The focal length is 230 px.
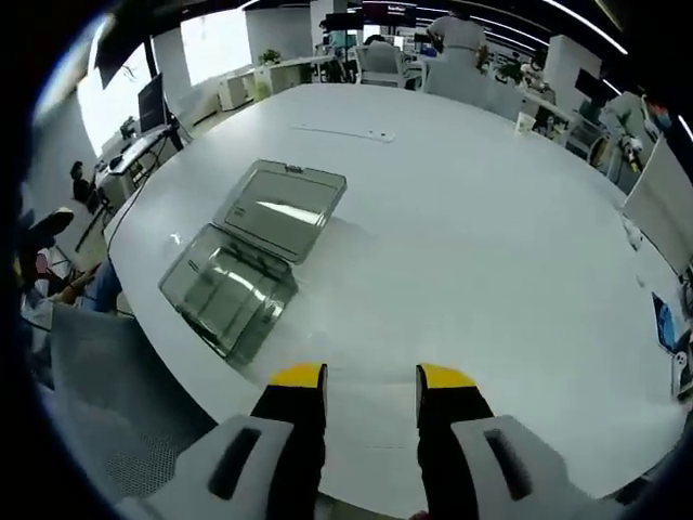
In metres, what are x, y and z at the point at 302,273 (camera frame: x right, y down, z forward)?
(-0.075, 0.012, 0.270)

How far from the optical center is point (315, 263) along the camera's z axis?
27.8 centimetres

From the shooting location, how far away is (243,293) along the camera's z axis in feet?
0.831

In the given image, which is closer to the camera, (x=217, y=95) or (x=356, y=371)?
(x=356, y=371)

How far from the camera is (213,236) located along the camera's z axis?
0.893 ft

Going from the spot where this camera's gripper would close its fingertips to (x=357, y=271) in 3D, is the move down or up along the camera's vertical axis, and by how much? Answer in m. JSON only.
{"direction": "up", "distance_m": 0.046}

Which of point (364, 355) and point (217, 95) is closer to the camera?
point (364, 355)

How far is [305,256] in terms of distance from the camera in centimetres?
23.7

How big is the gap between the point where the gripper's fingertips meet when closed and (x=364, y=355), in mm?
96

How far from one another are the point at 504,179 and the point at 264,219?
18.25 inches

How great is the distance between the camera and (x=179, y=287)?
236mm

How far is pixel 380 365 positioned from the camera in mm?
209

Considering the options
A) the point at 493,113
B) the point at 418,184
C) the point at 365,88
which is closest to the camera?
the point at 418,184

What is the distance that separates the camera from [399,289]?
25.7 cm

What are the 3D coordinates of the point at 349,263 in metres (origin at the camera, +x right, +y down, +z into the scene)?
(-0.018, 0.000, 0.278)

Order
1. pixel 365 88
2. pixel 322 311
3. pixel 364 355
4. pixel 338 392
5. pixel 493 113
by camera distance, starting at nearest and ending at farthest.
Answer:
1. pixel 338 392
2. pixel 364 355
3. pixel 322 311
4. pixel 493 113
5. pixel 365 88

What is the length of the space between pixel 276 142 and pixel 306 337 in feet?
1.604

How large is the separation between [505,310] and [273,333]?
10.71 inches

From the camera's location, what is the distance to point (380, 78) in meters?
1.614

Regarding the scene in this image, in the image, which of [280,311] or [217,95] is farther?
[217,95]

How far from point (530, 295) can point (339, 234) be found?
0.276 metres

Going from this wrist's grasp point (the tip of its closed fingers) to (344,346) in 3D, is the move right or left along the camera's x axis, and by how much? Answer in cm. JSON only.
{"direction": "left", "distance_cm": 3.1}

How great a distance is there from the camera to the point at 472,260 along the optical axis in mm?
280

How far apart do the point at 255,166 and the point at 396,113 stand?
1.681ft

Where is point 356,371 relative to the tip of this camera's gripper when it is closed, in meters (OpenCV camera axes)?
(-0.019, 0.050, 0.079)

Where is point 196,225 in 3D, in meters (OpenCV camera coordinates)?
(-0.301, -0.068, 0.324)

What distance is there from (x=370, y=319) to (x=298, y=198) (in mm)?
167
